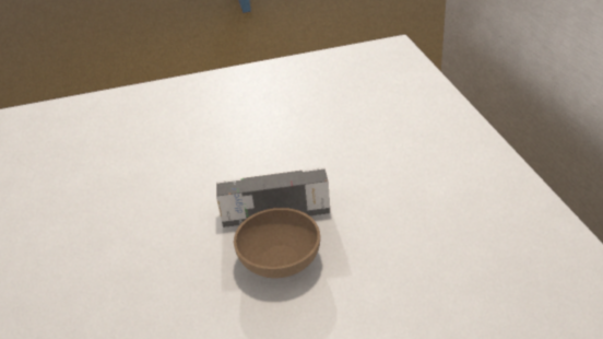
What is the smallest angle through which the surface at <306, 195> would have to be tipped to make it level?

approx. 90°

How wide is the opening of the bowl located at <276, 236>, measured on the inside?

approx. 0.113 m

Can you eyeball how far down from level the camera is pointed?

approx. 37°

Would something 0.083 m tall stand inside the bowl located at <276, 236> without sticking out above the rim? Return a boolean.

false

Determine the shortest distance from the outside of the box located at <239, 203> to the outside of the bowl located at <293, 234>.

approx. 0.024 m

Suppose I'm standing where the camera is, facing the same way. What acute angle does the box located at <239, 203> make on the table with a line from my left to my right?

approx. 7°

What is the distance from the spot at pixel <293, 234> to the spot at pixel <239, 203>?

approx. 0.093 m

